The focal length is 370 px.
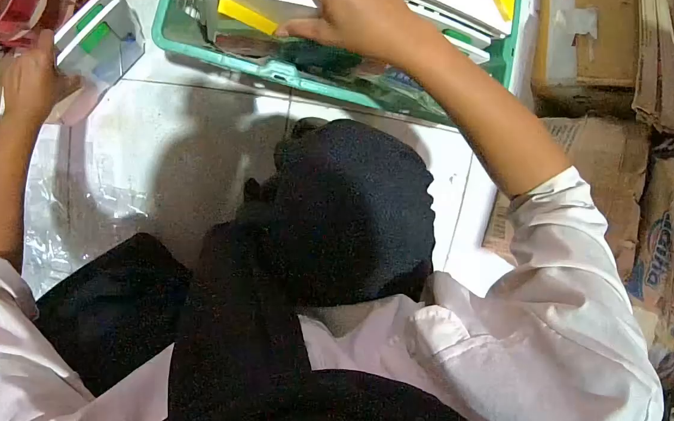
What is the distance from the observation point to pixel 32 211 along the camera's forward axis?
1.771 ft

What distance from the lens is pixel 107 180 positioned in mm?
572

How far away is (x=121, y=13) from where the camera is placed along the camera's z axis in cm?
37.5

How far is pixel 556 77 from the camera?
2.131 feet

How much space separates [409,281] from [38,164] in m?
0.68

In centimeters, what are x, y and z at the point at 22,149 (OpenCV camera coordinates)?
(-31.7, -5.6, 26.7)

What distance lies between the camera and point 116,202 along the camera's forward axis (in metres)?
0.58

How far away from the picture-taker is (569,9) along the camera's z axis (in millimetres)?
574

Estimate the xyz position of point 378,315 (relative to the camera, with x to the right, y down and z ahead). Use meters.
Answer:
(0.033, 0.079, 0.271)

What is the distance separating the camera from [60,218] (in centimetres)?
56.5

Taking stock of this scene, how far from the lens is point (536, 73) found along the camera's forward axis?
2.335 feet

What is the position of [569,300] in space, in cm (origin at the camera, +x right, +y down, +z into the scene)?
(14.5, 5.7, 18.9)

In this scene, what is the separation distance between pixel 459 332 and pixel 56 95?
466 millimetres

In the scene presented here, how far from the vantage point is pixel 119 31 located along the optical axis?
0.40 m

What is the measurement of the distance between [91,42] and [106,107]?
0.728 ft
